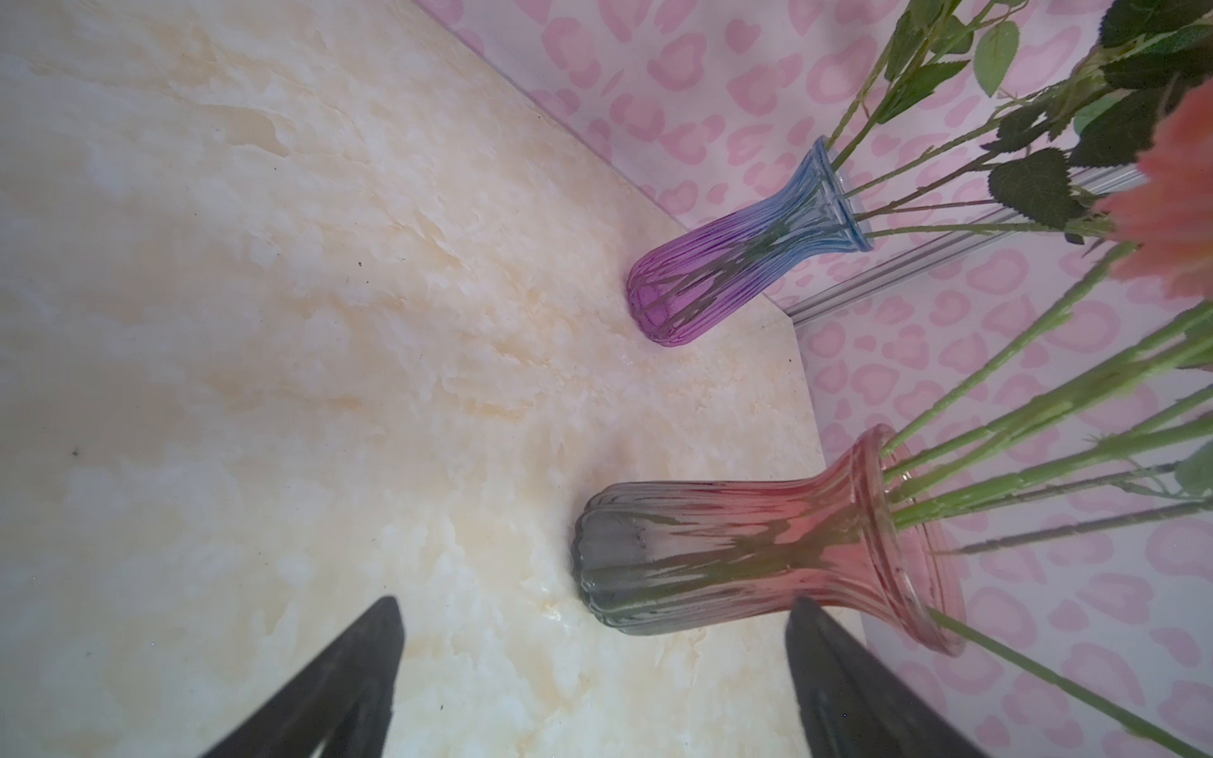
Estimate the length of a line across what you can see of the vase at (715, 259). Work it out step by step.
True span ≈ 21.5 cm
Edge pixels: (628, 304), (844, 194)
Apparent span = sqrt((844 - 628)^2 + (304 - 194)^2) = 242 px
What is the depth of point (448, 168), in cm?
35.9
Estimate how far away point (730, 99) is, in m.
0.516
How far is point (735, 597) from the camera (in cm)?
24.9
